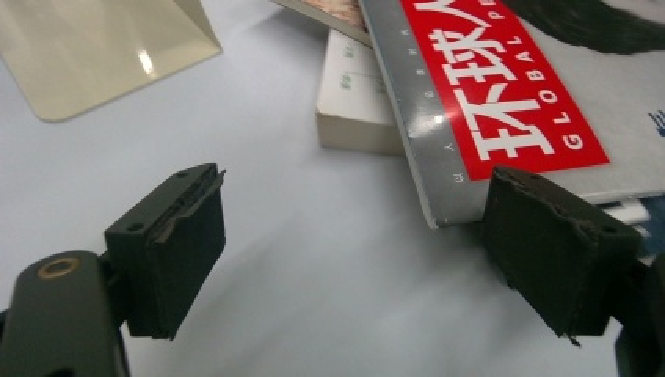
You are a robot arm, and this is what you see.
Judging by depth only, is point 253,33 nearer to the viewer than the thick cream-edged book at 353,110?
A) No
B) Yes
A)
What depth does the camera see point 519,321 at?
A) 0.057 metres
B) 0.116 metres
B)
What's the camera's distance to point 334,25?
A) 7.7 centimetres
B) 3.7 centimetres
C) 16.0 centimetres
C)
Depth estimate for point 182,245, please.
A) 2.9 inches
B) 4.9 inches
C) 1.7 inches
A)
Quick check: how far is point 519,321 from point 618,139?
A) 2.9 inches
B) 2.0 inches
A)
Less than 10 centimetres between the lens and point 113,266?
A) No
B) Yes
B)
